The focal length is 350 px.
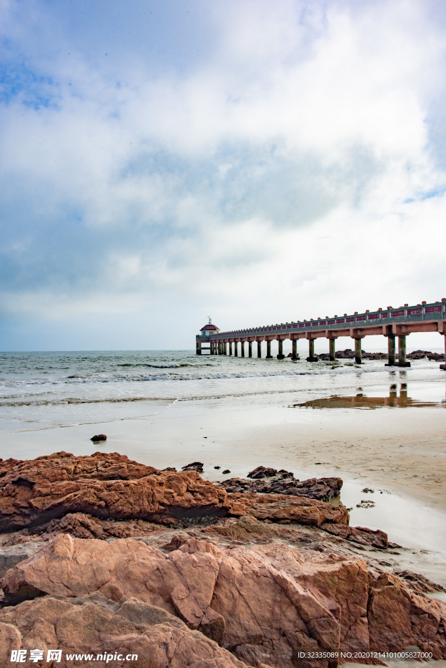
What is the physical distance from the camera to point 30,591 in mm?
2064

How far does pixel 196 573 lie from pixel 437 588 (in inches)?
67.7

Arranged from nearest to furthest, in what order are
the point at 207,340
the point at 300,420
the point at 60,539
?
the point at 60,539 < the point at 300,420 < the point at 207,340

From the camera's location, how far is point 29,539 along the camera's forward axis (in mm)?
2943

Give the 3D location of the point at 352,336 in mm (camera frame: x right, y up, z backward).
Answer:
(11928, -271, -32500)

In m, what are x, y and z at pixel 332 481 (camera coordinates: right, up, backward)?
(1.33, -1.79, -4.29)

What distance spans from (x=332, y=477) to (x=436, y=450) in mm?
2572

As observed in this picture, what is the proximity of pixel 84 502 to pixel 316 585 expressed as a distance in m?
2.23

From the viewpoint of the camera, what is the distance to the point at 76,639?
5.57ft

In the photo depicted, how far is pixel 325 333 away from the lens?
37.2 metres

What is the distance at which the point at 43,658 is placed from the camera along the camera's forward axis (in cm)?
159

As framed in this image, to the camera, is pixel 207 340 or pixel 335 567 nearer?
pixel 335 567

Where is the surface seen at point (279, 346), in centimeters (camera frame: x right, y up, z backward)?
(786, -176, -4872)

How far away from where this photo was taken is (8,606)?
79.8 inches

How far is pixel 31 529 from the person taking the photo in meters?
3.19

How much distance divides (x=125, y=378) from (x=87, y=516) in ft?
73.1

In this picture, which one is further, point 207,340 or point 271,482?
point 207,340

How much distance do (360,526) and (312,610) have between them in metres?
1.54

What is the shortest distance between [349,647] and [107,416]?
9.25 meters

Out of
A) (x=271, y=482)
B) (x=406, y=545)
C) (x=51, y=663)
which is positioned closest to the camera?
(x=51, y=663)

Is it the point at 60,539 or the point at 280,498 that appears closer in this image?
the point at 60,539

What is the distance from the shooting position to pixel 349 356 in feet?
189

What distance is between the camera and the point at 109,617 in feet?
5.96
